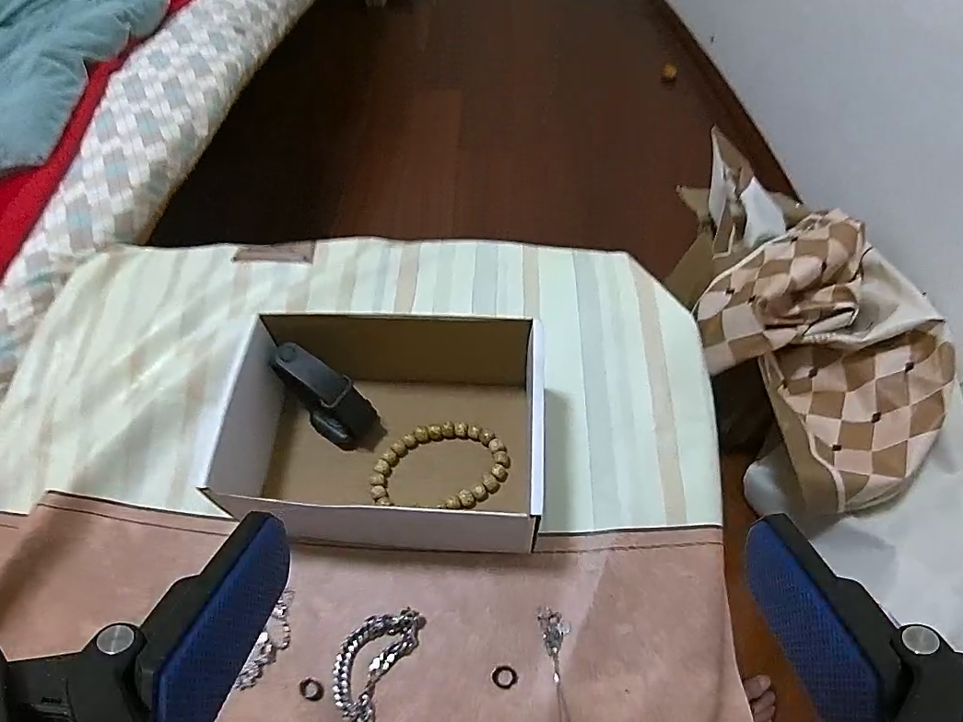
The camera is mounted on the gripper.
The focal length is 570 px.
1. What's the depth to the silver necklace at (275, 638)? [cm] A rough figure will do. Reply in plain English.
Somewhere near 28 cm.
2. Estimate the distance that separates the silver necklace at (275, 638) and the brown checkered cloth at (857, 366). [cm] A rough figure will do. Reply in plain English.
Around 71 cm, point to point.
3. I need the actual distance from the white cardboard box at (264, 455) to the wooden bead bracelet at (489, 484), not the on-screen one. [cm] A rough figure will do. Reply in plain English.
It comes to 14 cm.
